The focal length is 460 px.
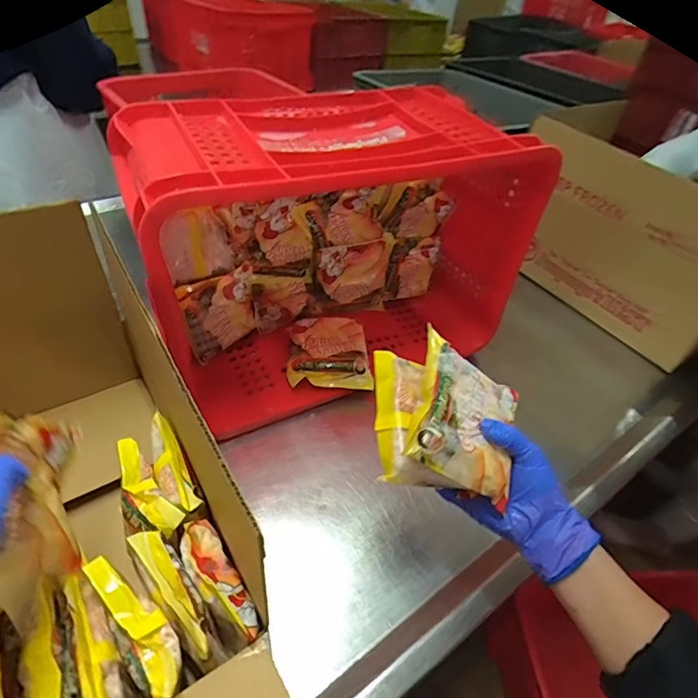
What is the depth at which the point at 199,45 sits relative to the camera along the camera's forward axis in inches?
64.04

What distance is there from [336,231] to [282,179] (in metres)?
0.28

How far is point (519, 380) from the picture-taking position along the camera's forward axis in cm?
83.6

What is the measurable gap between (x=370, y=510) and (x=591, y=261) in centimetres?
73.1

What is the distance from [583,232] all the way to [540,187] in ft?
1.30

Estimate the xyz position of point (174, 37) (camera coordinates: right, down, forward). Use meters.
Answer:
(-0.633, -1.126, 1.672)

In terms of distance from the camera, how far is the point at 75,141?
1005 millimetres

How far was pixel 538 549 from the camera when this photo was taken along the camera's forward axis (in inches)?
16.13

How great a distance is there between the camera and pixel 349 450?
647 mm

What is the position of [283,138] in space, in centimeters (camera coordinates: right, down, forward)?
(-8.2, -26.5, 58.2)

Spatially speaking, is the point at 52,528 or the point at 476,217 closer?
the point at 52,528

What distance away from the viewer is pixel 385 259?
0.79 meters

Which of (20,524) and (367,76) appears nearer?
(20,524)

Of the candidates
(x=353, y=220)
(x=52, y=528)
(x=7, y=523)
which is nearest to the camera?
(x=7, y=523)

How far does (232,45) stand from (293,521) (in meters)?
1.60

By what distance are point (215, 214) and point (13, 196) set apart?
2.123ft

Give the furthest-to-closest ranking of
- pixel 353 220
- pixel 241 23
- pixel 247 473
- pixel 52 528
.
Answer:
1. pixel 241 23
2. pixel 353 220
3. pixel 247 473
4. pixel 52 528

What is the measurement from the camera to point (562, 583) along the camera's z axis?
39.9 centimetres

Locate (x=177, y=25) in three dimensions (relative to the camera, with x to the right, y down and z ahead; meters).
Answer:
(-0.606, -1.141, 1.631)

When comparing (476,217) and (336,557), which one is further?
(476,217)

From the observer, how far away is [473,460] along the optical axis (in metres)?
0.40

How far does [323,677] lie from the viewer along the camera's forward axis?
461 mm

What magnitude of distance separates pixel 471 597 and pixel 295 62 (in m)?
1.66
